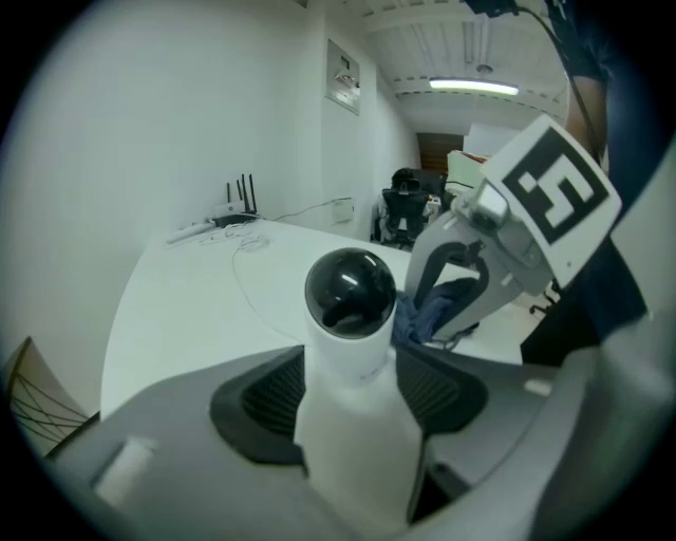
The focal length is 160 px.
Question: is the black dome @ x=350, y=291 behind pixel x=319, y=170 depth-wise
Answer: no

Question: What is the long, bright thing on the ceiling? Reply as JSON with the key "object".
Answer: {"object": "ceiling light"}

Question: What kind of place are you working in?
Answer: I am in an indoor room with white walls that looks like an office or workspace.

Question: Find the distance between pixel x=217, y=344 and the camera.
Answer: It's 151 mm away.

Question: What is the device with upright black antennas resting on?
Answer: It is resting on the white table.

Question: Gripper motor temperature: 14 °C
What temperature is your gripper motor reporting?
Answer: My gripper motor is reporting 14 °C.

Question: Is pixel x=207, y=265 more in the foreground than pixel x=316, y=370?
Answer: no

